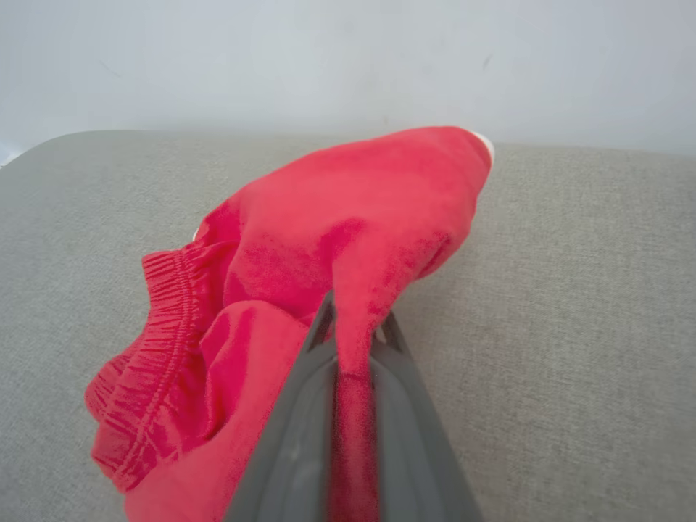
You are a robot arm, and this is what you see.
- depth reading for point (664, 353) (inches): 5
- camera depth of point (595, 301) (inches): 6
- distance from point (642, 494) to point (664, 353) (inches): 2
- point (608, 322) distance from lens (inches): 6
